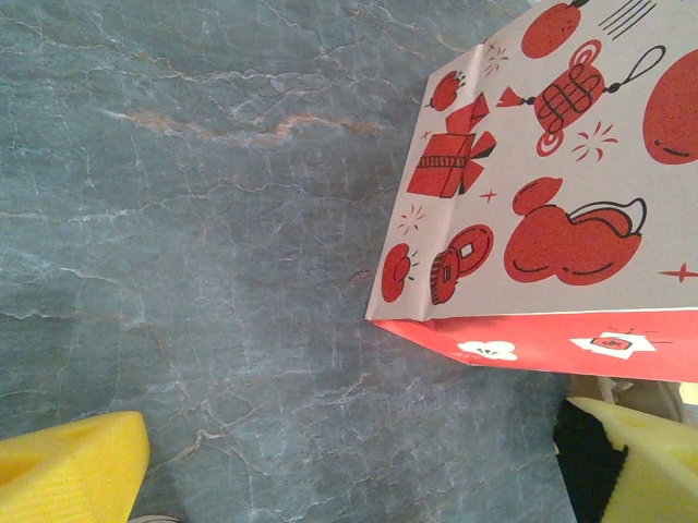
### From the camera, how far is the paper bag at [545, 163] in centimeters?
21.9cm

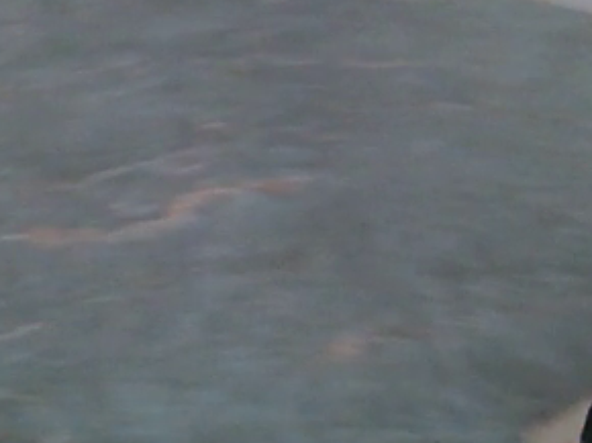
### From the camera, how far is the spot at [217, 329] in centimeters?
40.7cm

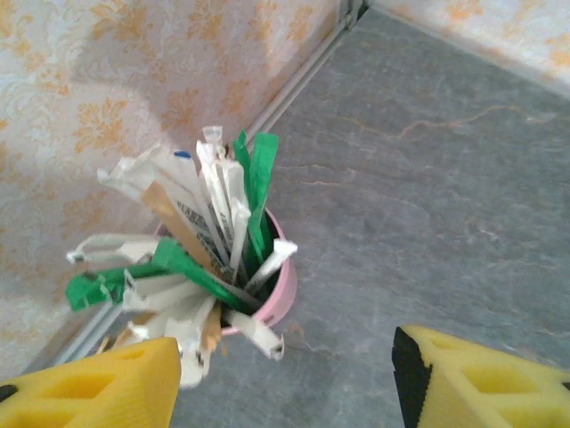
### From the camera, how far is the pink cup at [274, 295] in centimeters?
24.8cm

